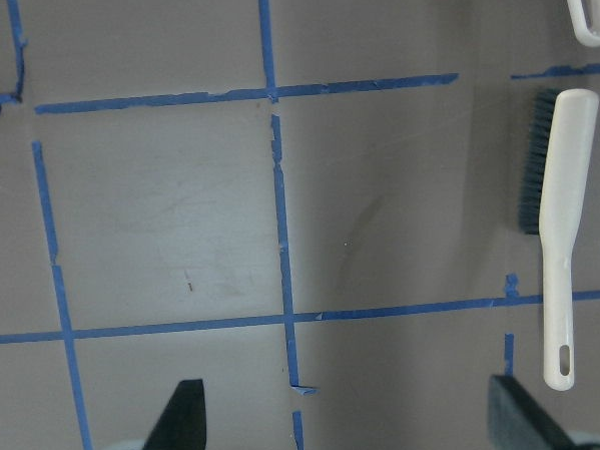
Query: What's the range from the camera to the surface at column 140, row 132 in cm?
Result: Somewhere near 47 centimetres.
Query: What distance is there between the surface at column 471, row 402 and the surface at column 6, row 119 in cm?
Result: Looks like 58 centimetres.
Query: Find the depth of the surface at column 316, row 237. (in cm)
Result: The depth is 49 centimetres.
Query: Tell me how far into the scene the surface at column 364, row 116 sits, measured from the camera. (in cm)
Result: 46 centimetres from the camera.
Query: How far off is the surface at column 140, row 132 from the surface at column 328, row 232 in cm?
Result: 21 centimetres
